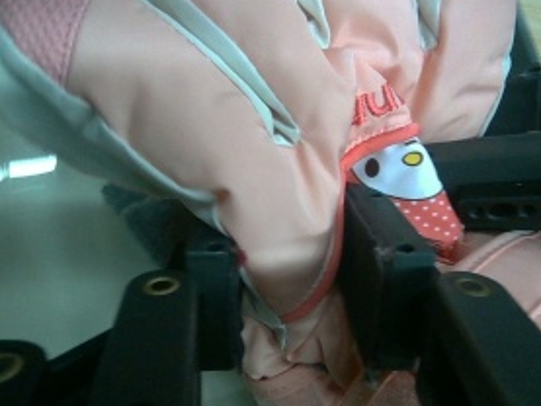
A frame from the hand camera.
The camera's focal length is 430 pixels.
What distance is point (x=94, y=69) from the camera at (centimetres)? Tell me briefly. Point (x=94, y=69) appears at a camera distance of 6.5cm.
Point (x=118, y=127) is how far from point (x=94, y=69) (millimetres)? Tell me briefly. The distance separating point (x=94, y=69) and point (x=118, y=127) is roughly 10mm.
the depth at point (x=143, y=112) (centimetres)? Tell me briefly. The depth of point (x=143, y=112) is 6.9cm.
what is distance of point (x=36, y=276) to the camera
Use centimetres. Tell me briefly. Looking through the camera, point (x=36, y=276) is about 14.0cm away.
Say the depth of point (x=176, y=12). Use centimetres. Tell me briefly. In this image, the depth of point (x=176, y=12) is roughly 6.8cm.
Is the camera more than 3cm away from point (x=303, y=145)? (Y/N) Y
